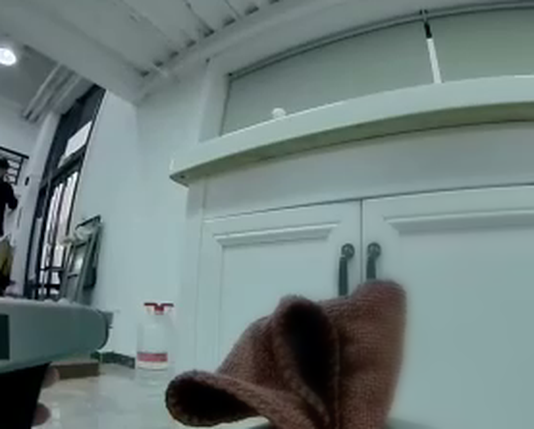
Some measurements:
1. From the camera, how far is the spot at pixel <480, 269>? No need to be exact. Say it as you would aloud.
Twenty-eight centimetres
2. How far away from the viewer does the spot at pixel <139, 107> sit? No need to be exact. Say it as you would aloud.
Three hundred thirty-six centimetres
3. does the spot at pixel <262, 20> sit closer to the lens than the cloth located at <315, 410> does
No
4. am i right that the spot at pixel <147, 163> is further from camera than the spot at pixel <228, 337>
Yes
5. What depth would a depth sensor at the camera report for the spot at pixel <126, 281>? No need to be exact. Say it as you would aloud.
Two hundred fifty-eight centimetres
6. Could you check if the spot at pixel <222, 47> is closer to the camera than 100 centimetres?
No
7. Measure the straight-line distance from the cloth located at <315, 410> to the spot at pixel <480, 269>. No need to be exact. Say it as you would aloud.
Thirty-one centimetres
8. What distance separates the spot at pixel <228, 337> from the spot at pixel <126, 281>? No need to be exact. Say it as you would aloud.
Two hundred forty-seven centimetres
